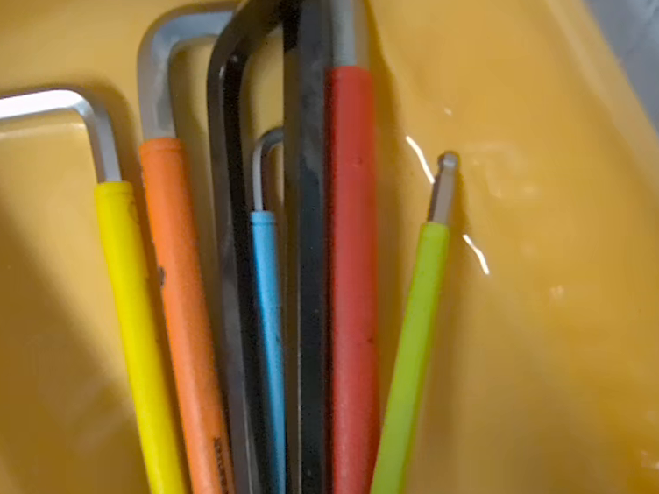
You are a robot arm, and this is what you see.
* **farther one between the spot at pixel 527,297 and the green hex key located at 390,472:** The spot at pixel 527,297
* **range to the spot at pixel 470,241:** 16.0 centimetres
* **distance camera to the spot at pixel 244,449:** 13.9 centimetres
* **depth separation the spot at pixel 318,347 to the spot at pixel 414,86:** 2.3 centimetres
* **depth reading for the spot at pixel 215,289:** 15.2 centimetres
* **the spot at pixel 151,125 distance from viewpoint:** 15.5 centimetres
